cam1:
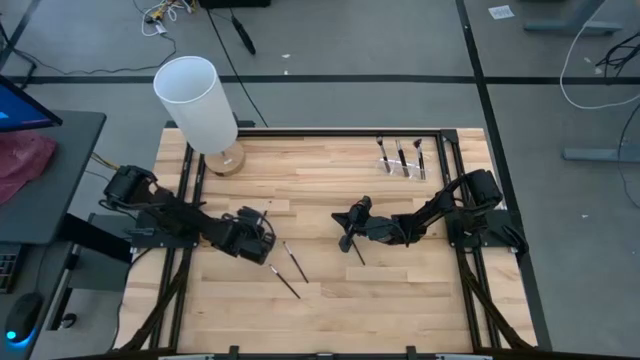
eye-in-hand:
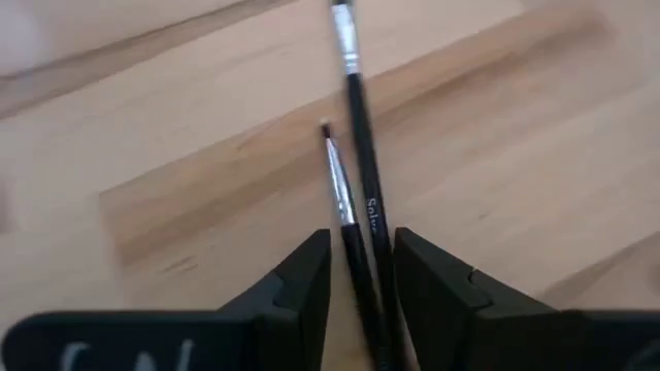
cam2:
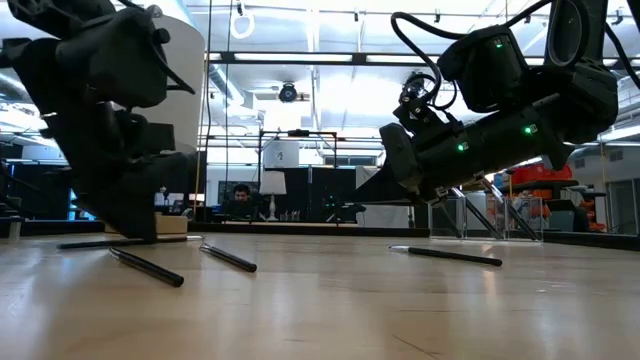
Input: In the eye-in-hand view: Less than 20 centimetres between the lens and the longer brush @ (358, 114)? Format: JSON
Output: {"value": true}
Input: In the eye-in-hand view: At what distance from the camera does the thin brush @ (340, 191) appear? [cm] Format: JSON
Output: {"value_cm": 11.4}
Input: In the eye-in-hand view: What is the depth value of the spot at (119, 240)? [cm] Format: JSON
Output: {"value_cm": 11.4}
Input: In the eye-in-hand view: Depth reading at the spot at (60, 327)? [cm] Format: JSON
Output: {"value_cm": 3.5}
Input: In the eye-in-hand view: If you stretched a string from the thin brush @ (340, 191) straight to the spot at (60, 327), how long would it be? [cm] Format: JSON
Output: {"value_cm": 8.7}
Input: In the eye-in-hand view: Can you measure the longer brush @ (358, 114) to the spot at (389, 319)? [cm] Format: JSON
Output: {"value_cm": 7.0}
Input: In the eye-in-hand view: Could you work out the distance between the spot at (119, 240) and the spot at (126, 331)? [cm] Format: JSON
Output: {"value_cm": 9.5}
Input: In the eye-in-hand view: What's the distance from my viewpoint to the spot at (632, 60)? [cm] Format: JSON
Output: {"value_cm": 12.6}
